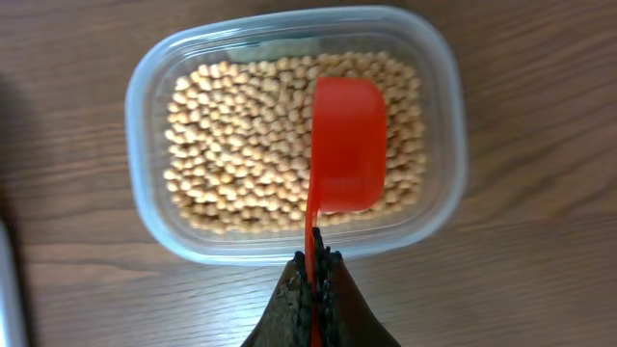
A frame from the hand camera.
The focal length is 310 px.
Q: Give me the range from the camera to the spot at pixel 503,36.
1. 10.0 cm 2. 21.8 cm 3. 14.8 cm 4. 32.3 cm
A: 2
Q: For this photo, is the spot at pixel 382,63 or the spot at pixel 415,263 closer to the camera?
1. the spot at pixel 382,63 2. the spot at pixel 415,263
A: 1
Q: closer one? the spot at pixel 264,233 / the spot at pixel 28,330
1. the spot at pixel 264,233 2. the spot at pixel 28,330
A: 1
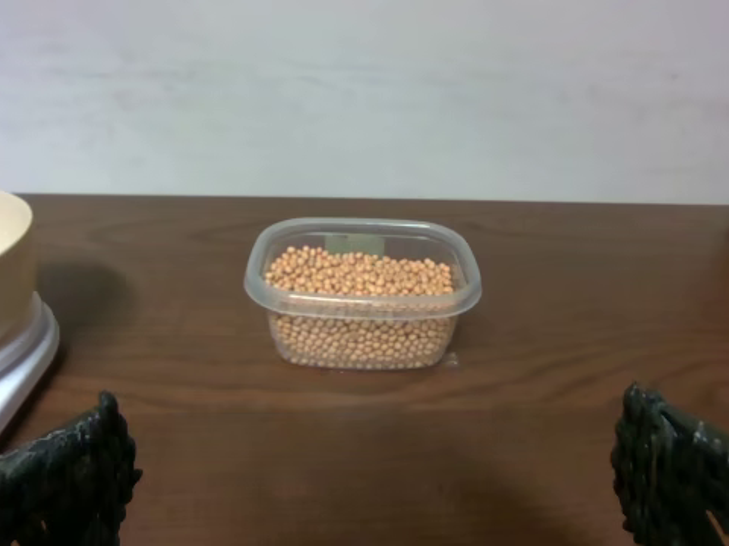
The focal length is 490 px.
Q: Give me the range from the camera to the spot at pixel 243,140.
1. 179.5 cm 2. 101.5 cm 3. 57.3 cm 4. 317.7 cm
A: 3
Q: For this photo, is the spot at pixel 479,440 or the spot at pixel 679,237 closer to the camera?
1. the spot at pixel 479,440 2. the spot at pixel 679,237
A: 1
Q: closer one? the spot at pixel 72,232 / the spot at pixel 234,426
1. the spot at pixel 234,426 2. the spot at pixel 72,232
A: 1
